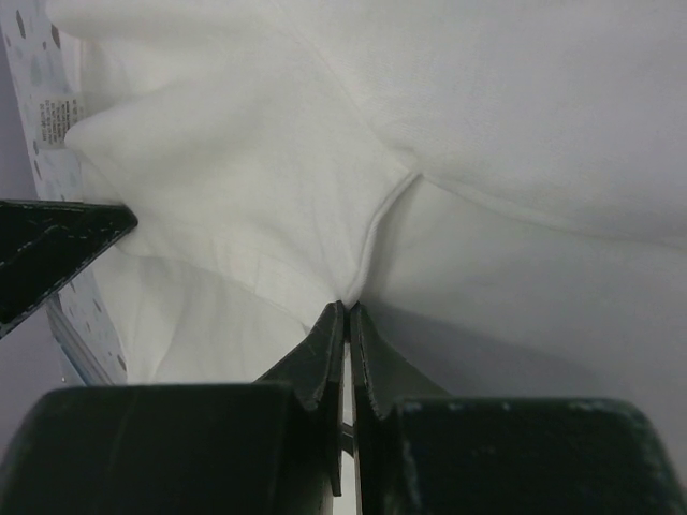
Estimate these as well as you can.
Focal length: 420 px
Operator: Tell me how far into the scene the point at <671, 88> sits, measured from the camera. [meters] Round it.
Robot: Somewhere near 0.08 m.
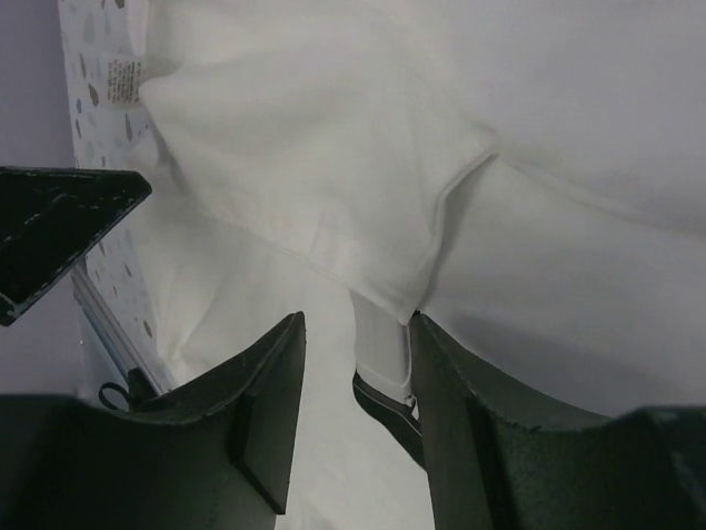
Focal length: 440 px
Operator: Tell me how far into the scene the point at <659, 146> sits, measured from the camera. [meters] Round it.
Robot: Somewhere near 0.10 m.
